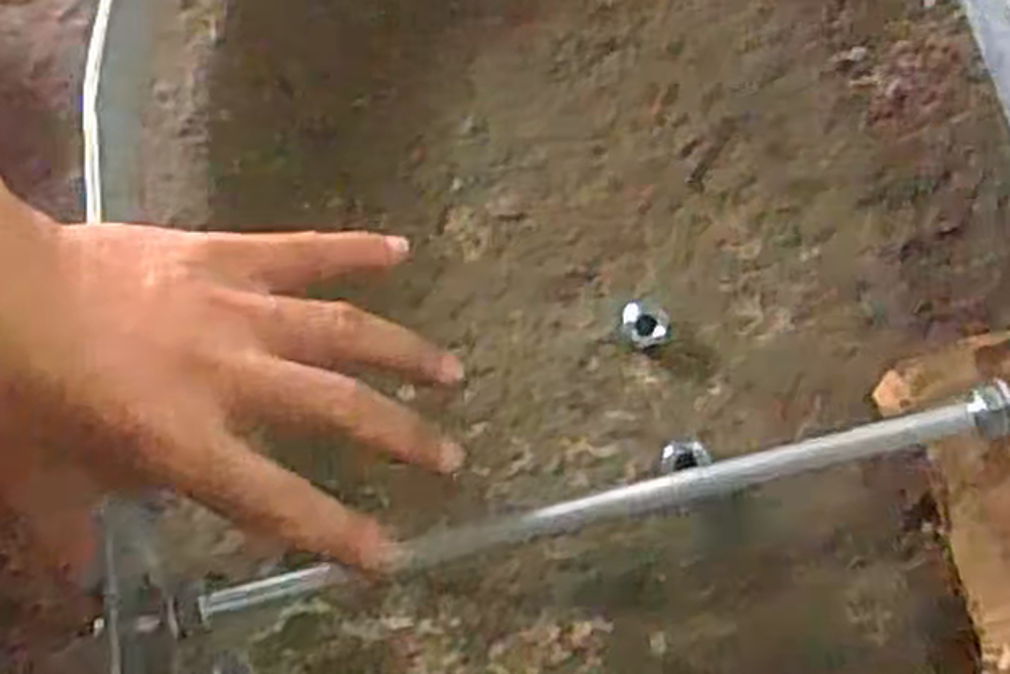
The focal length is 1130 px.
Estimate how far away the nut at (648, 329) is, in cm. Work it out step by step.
Opposite edges: (619, 328), (670, 328)
Real size ≈ 2.2 cm
Size in pixels = 670 - 619 = 51 px
Depth = focal length × real size / size in pixels = 1130 × 2.2 / 51 = 48.7 cm
